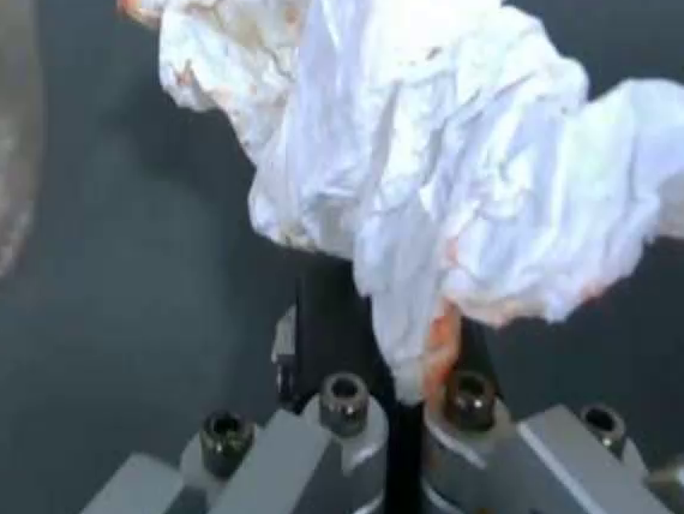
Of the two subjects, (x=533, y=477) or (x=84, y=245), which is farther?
(x=84, y=245)

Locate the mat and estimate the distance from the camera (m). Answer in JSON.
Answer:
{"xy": [133, 297], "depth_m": 0.114}

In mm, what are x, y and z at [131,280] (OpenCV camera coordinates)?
(-42, 4, 116)

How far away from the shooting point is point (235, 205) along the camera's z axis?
0.125 meters

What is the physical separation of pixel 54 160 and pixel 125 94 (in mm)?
21

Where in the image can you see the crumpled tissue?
[457, 142]

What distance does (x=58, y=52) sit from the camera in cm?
14.1

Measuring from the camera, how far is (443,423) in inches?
3.76

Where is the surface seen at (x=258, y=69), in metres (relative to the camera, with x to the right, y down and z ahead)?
(-0.017, -0.028, 0.116)

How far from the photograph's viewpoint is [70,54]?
141mm

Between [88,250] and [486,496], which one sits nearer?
[486,496]

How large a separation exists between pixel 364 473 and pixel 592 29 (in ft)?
0.389

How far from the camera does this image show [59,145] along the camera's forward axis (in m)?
0.128

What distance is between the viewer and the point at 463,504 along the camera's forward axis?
9.5cm

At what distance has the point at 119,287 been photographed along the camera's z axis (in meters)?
0.114

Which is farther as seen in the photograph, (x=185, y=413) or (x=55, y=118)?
(x=55, y=118)

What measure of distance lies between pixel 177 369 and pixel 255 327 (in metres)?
0.016

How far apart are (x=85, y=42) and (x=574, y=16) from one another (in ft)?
0.428

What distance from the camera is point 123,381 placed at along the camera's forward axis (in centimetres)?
10.6
